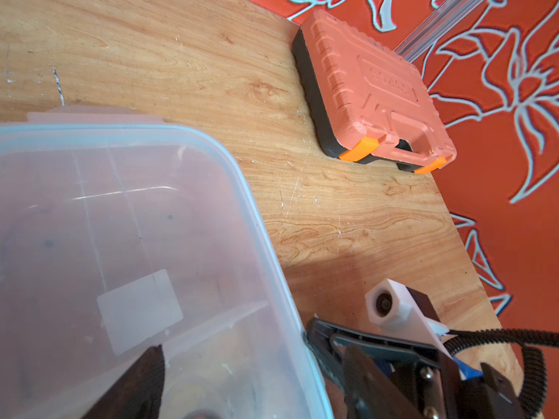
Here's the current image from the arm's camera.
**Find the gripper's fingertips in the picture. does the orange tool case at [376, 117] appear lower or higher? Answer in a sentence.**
The orange tool case at [376, 117] is higher in the picture.

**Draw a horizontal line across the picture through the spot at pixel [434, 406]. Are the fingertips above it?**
Yes.

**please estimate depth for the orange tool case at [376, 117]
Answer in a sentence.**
Its depth is about 0.303 m.

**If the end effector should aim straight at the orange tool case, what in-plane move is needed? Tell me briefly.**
Just 0.155 m to the right and 0.051 m up.

